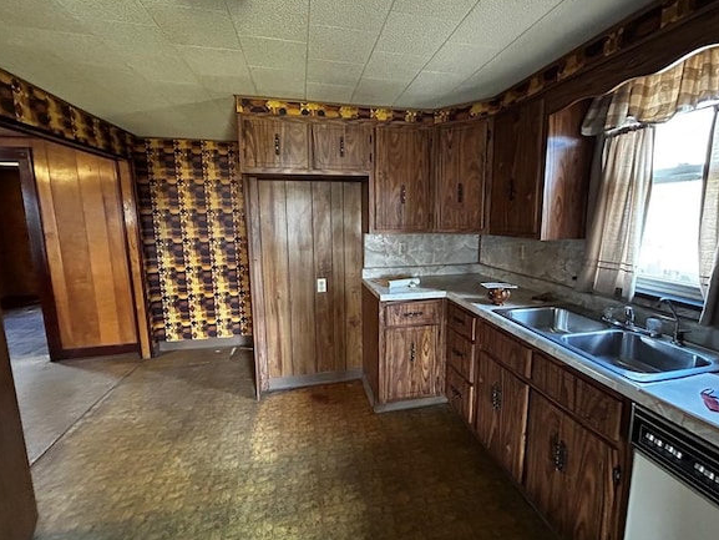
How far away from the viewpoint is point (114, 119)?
117 inches

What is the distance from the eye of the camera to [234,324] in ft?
13.6

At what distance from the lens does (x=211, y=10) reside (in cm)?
138

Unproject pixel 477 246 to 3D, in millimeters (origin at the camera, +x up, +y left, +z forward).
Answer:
(231, -1144, 3179)

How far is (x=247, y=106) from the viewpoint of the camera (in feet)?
7.98

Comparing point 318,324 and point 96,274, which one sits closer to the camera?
point 318,324

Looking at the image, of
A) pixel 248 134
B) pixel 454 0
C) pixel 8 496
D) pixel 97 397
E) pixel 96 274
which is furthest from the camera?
pixel 96 274

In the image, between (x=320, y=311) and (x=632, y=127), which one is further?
(x=320, y=311)

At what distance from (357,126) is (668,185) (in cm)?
199

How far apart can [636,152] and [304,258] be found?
2.43 metres

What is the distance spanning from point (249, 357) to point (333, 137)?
255cm

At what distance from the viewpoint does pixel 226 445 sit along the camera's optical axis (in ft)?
7.75

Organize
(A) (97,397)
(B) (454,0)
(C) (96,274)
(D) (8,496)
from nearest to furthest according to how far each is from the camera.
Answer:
(B) (454,0), (D) (8,496), (A) (97,397), (C) (96,274)

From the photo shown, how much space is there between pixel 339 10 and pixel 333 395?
270 centimetres

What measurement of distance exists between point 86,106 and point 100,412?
7.86 feet

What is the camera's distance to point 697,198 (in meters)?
1.53

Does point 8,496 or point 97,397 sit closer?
point 8,496

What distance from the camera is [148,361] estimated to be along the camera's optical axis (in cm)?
378

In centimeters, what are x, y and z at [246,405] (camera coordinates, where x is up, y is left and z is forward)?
(-112, 93, 285)

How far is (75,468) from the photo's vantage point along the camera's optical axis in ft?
7.26

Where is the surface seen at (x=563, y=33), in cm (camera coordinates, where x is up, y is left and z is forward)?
(113, -97, 153)

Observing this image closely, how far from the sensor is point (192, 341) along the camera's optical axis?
4.06 meters

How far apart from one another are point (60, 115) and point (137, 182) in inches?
52.9
